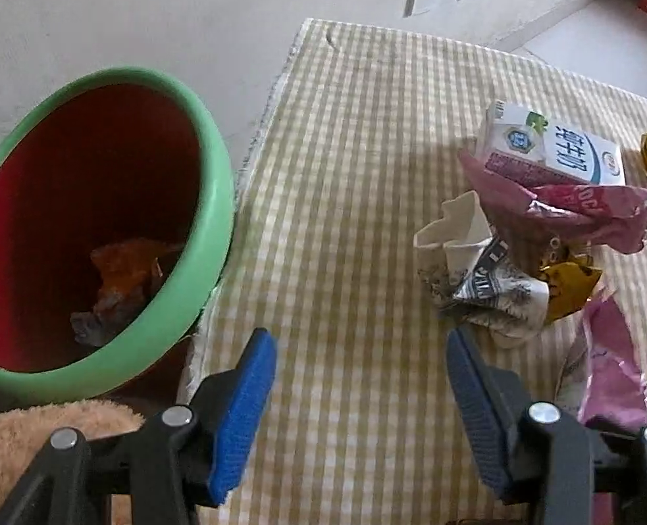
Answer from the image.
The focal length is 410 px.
The milk carton at (557, 144) sits nine inches from the camera.
The distance from the camera to the checked cloth at (366, 190) is ten inches.
The 3D distance between the bin at (89, 229) and the milk carton at (557, 144) comes to seventeen inches.
Between the bin at (89, 229) and pixel (194, 458), the lens is nearest to pixel (194, 458).
The Euclidean distance from the checked cloth at (366, 190) to pixel (194, 458) measures eight inches.
